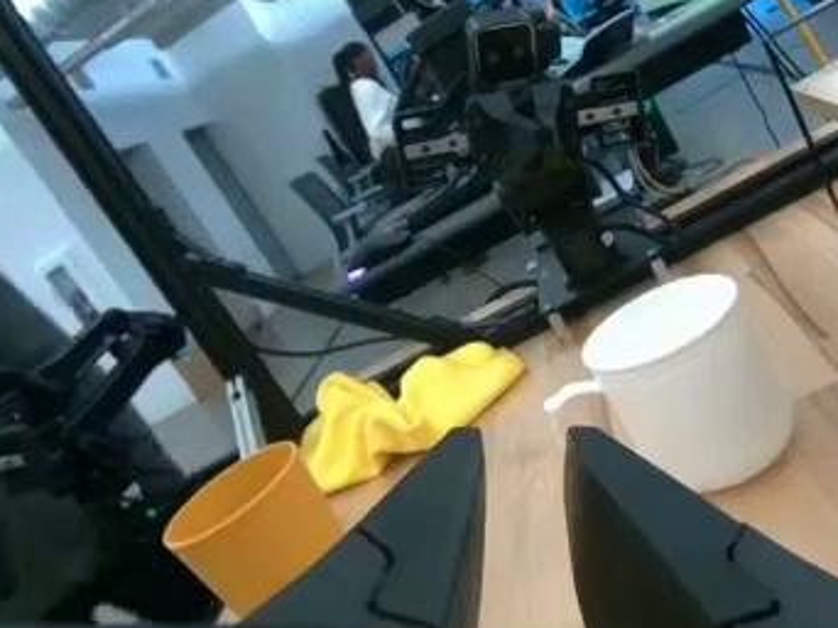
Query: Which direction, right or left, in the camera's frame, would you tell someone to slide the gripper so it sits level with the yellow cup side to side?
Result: left
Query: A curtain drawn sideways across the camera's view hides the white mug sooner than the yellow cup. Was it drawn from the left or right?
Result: right
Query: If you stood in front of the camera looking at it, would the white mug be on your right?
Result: no
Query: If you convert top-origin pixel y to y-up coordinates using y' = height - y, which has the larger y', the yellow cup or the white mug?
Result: the white mug
